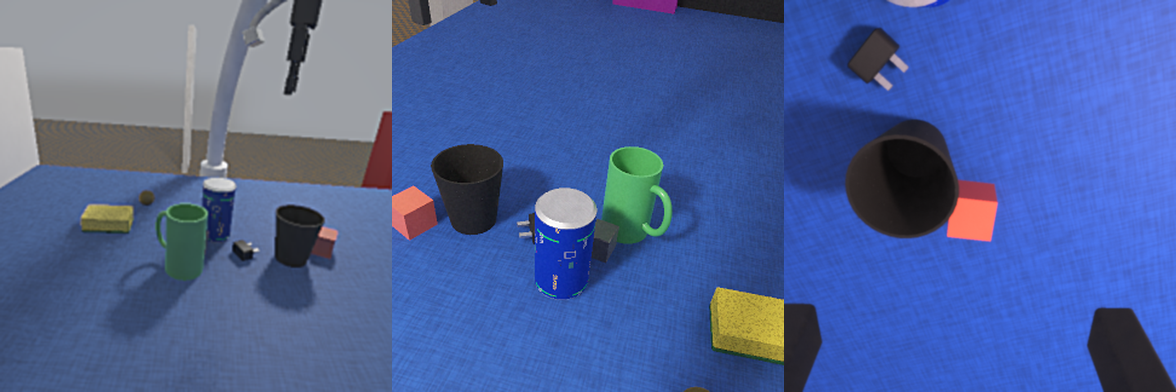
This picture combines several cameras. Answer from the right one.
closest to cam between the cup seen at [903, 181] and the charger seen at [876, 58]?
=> the charger
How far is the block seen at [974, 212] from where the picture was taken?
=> roughly 0.373 m
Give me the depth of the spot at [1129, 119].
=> roughly 0.385 m
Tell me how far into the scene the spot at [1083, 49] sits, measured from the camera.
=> roughly 0.355 m
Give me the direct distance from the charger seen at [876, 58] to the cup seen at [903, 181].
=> roughly 0.118 m
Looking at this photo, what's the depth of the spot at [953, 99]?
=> roughly 0.369 m
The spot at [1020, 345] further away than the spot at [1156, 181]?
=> yes
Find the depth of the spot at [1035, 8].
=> roughly 0.339 m
